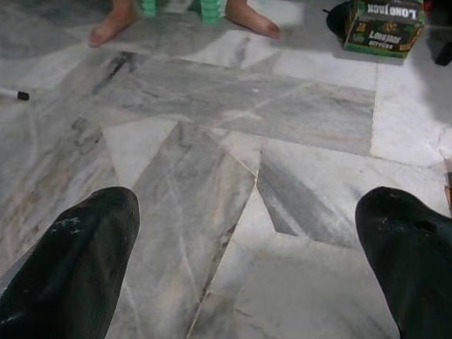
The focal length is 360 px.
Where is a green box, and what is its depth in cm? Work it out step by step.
Location: (385, 24)
Opposite edges: (348, 16), (423, 25)
Size in pixels = sqrt((423 - 348)^2 + (25 - 16)^2) = 76 px
True size ≈ 23.4 cm
Distance from the camera = focal length * true size / size in pixels = 360 * 23.4 / 76 = 110.8 cm
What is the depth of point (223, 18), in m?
1.37
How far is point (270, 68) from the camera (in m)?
1.20
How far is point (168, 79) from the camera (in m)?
1.17
